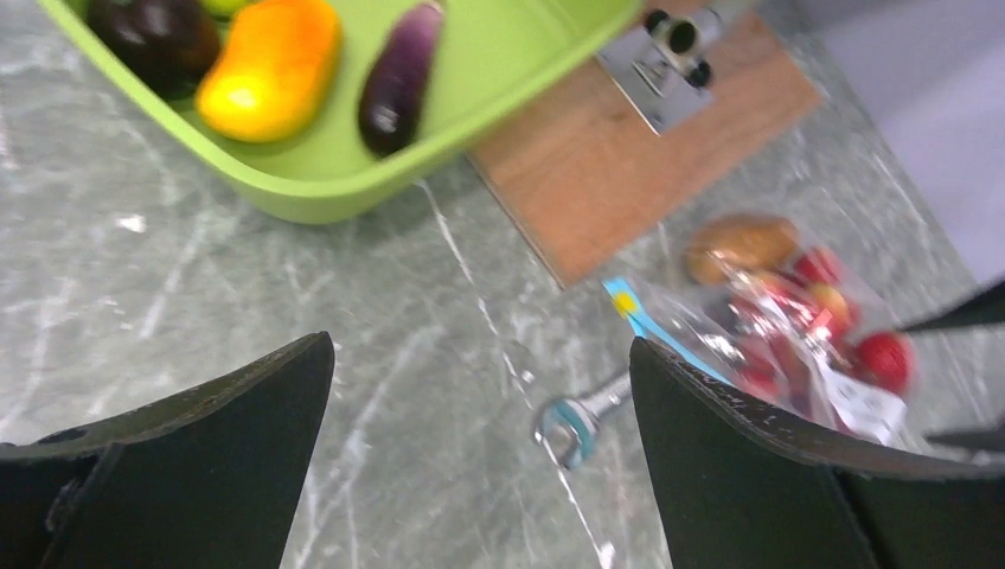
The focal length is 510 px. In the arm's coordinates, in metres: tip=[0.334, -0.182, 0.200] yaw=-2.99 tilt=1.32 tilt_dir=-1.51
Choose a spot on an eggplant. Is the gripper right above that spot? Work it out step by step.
Eggplant: pixel (392, 101)
Where the gripper would land: (382, 431)
Offset right in the picture ~ -0.025 m
Offset up in the picture ~ 0.189 m
Picture right, in the arm's axes = (cos(yaw), sin(yaw)) = (cos(-2.99), sin(-2.99)) = (-0.989, -0.151)
Picture up, in the arm's axes = (-sin(yaw), cos(yaw)) = (0.151, -0.989)
Move = offset right * picture right + offset up * picture up = -0.025 * (-0.989, -0.151) + 0.189 * (0.151, -0.989) = (0.053, -0.183) m
Goal = tip + move = (0.334, -0.182) + (0.053, -0.183) = (0.387, -0.365) m
Distance to move = sqrt(0.053**2 + (-0.183)**2) = 0.191 m
Lined up (within 0.02 m)? 0.191 >= 0.02, so no
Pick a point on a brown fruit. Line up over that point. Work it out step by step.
Brown fruit: pixel (748, 242)
Where the gripper would land: (382, 431)
Offset right in the picture ~ 0.250 m
Offset up in the picture ~ 0.147 m
Picture right, in the arm's axes = (cos(yaw), sin(yaw)) = (cos(-2.99), sin(-2.99)) = (-0.989, -0.151)
Picture up, in the arm's axes = (-sin(yaw), cos(yaw)) = (0.151, -0.989)
Move = offset right * picture right + offset up * picture up = 0.250 * (-0.989, -0.151) + 0.147 * (0.151, -0.989) = (-0.225, -0.183) m
Goal = tip + move = (0.334, -0.182) + (-0.225, -0.183) = (0.109, -0.365) m
Distance to move = sqrt((-0.225)**2 + (-0.183)**2) = 0.290 m
Lined up to begin with (within 0.02 m)? 0.290 >= 0.02, so no
